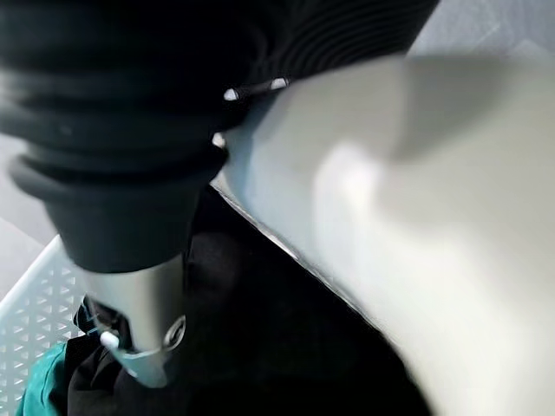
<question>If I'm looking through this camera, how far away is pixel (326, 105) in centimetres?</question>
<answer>7.6 cm</answer>
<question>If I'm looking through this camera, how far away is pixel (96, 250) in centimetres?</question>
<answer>8.9 cm</answer>
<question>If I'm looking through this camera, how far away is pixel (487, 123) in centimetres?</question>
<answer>6.1 cm</answer>
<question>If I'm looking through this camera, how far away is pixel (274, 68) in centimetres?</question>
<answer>8.2 cm</answer>
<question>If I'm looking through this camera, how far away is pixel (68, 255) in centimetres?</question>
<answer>8.6 cm</answer>
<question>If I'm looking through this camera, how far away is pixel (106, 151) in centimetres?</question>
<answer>6.9 cm</answer>
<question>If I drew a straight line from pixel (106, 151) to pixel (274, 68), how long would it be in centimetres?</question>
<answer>5.3 cm</answer>
